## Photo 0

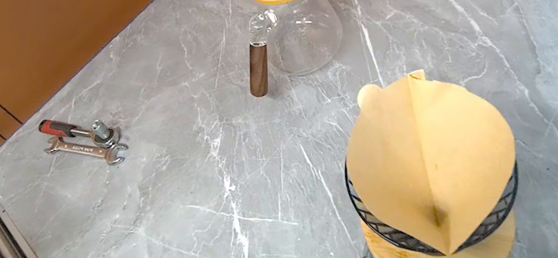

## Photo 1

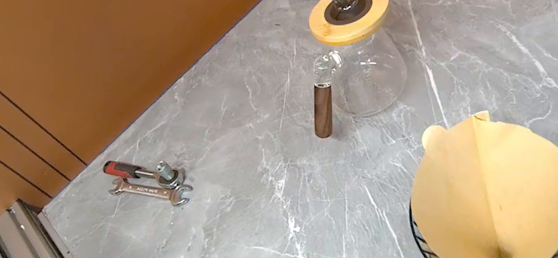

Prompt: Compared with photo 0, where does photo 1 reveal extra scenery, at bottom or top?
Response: top

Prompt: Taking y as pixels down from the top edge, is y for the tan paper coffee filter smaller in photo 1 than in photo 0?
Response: no

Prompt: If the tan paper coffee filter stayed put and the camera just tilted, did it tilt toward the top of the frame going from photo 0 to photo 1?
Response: yes

